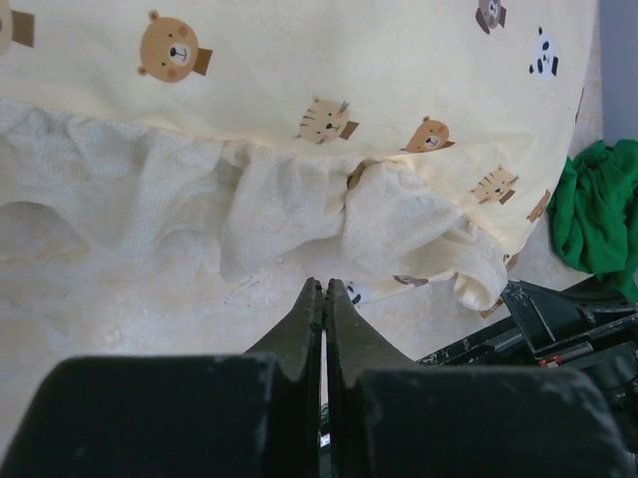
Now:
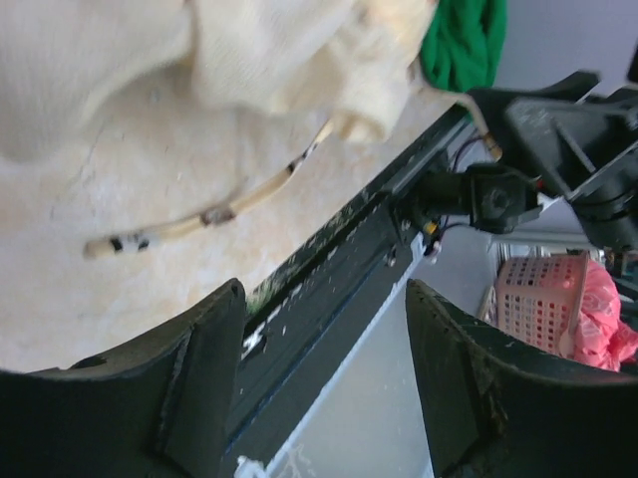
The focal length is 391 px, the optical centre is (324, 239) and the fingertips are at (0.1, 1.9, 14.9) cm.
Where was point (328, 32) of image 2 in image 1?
[437, 233]
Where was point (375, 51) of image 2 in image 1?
[478, 244]
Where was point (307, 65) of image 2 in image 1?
[419, 248]
